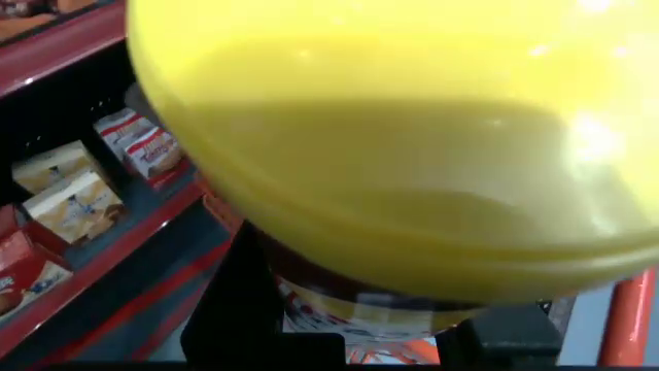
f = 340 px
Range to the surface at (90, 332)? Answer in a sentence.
The z-distance from the camera to the surface at (90, 332) is 0.733 meters.
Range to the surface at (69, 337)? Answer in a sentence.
The z-distance from the camera to the surface at (69, 337) is 0.697 meters.
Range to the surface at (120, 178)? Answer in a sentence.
The z-distance from the camera to the surface at (120, 178) is 0.772 meters.
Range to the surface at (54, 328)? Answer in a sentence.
The z-distance from the camera to the surface at (54, 328) is 0.672 meters.
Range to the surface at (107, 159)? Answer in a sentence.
The z-distance from the camera to the surface at (107, 159) is 0.774 meters.
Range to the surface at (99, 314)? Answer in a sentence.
The z-distance from the camera to the surface at (99, 314) is 0.734 meters.
